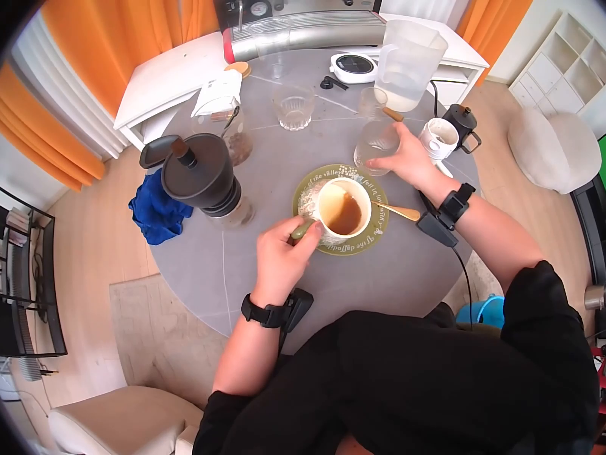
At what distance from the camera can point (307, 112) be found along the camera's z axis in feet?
1.492

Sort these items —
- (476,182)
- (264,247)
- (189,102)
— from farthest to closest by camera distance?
(189,102)
(476,182)
(264,247)

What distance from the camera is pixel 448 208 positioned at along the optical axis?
0.957 feet

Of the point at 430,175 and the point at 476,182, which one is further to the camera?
the point at 476,182

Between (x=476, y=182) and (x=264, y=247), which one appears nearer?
(x=264, y=247)

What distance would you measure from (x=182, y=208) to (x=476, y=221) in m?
0.500

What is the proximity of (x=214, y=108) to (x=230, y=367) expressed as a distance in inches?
20.72

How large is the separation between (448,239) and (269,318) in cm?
28.6

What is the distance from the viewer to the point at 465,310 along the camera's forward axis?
0.806m

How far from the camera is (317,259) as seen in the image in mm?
397

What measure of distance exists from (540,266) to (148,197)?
63.8 centimetres

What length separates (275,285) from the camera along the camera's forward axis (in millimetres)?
287

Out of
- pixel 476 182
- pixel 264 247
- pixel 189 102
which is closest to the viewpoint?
pixel 264 247

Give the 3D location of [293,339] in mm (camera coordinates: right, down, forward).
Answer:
(-17, 180, 348)

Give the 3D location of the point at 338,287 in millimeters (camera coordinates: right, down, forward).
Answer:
(58, 99, 374)

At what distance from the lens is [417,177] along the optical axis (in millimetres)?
319

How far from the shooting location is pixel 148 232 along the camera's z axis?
38.8 centimetres

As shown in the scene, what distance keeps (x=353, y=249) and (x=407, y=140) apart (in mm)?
199

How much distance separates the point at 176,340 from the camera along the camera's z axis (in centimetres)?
88.5

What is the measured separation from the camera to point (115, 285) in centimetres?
99.5

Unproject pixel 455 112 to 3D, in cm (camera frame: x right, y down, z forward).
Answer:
(30.9, -24.2, 36.6)

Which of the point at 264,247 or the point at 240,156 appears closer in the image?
the point at 264,247

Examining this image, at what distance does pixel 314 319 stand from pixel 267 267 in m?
0.137
